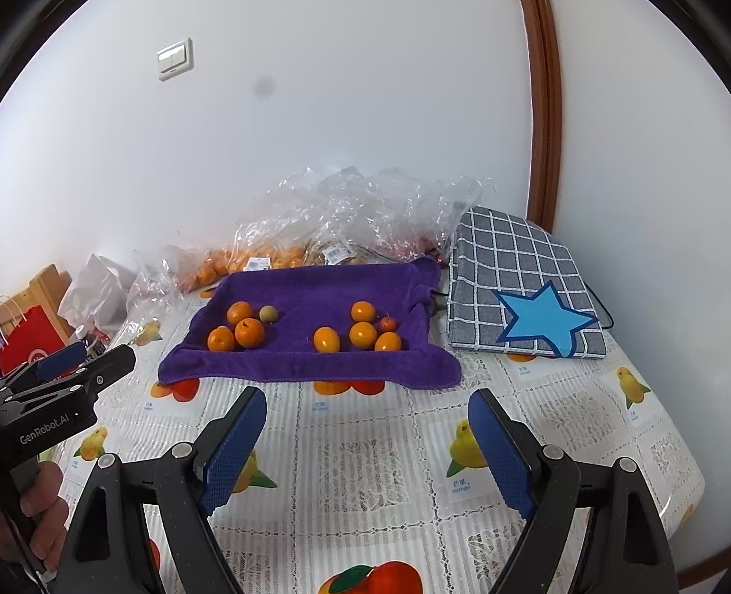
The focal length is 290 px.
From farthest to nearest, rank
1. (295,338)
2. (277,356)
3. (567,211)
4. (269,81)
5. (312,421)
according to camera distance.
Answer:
(567,211), (269,81), (295,338), (277,356), (312,421)

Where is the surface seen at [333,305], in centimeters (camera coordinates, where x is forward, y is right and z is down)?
(45.3, -4.9, 1.4)

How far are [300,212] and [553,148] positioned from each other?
23.33 inches

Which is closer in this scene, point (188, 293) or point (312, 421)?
point (312, 421)

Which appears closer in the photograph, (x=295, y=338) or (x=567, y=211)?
(x=295, y=338)

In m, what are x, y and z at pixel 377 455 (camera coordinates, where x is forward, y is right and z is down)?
(0.253, 0.011, 0.152)

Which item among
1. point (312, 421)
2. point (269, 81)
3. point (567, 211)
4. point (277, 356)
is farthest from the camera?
point (567, 211)

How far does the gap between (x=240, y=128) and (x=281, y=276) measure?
342 millimetres

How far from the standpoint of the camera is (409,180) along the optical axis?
1.438 feet

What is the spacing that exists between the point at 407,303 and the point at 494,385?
0.172 meters

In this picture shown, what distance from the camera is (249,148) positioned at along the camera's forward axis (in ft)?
1.733

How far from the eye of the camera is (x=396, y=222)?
1.704 ft

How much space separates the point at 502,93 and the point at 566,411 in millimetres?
642

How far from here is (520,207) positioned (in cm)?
64.7

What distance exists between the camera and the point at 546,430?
243mm

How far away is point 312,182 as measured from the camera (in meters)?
0.581

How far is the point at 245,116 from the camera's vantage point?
0.488 m

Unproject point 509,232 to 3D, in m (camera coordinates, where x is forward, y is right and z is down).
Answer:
(0.491, 0.267, -0.123)

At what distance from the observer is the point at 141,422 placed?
276 mm

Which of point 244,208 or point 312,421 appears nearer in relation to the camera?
point 312,421

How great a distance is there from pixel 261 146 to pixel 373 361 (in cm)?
49.8

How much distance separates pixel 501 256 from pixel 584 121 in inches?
14.88

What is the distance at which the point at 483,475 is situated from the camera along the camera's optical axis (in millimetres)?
218
